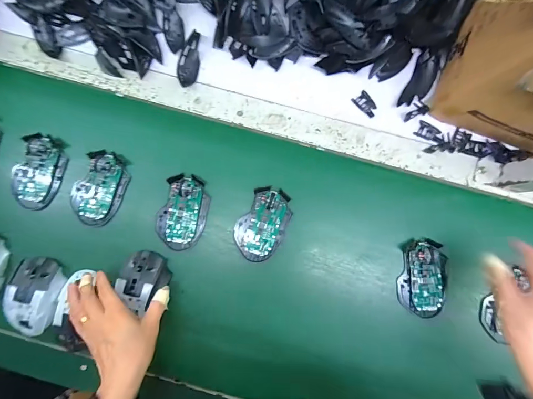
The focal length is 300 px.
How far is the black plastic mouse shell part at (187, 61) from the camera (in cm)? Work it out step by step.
Opposite edges: (195, 29), (183, 87)
True size ≈ 9.5 cm
Apparent size = √((195 - 183)² + (87 - 29)²) = 59 px
Depth = focal length · true size / apparent size = 300 · 9.5 / 59 = 48.3 cm
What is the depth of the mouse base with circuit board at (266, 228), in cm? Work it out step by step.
Opposite edges: (282, 189), (244, 257)
True size ≈ 12.1 cm
Apparent size = √((282 - 244)² + (257 - 189)²) = 78 px
Depth = focal length · true size / apparent size = 300 · 12.1 / 78 = 46.5 cm
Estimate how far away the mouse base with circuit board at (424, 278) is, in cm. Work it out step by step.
Opposite edges: (427, 237), (418, 317)
True size ≈ 12.0 cm
Apparent size = √((427 - 418)² + (317 - 237)²) = 81 px
Depth = focal length · true size / apparent size = 300 · 12.0 / 81 = 44.4 cm
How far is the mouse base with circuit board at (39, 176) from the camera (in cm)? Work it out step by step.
Opposite edges: (50, 135), (26, 209)
True size ≈ 12.1 cm
Apparent size = √((50 - 26)² + (209 - 135)²) = 78 px
Depth = focal length · true size / apparent size = 300 · 12.1 / 78 = 46.5 cm
